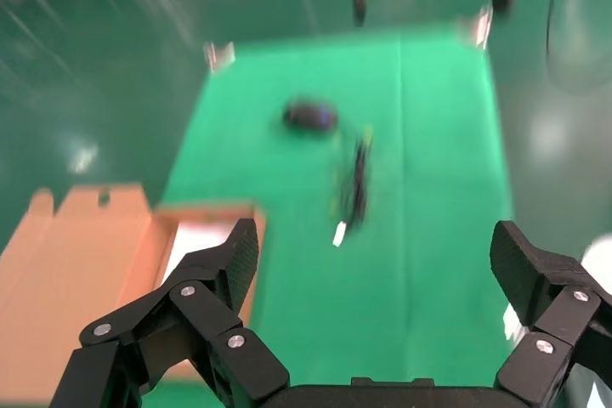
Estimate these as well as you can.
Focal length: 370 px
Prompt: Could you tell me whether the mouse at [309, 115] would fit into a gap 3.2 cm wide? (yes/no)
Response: No

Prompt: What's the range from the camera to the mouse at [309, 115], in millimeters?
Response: 639 mm

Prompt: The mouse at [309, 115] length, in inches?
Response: 3.7 in

